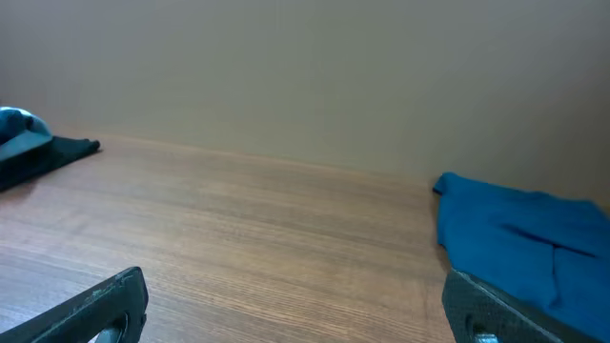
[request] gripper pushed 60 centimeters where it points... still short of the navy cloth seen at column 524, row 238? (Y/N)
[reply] N
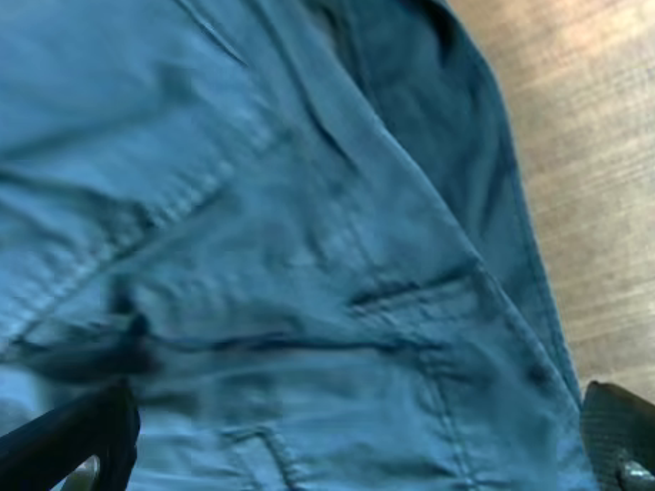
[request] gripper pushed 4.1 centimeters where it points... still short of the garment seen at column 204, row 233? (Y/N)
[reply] Y
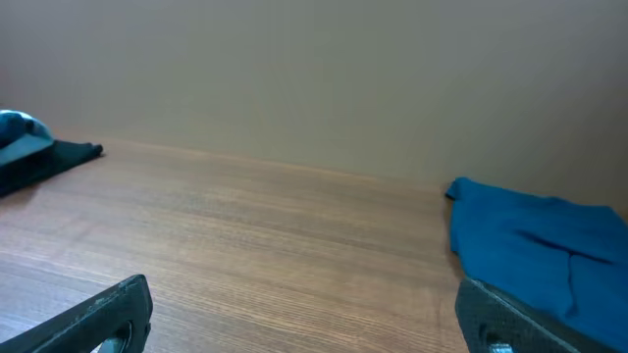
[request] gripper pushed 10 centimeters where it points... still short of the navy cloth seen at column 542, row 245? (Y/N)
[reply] Y
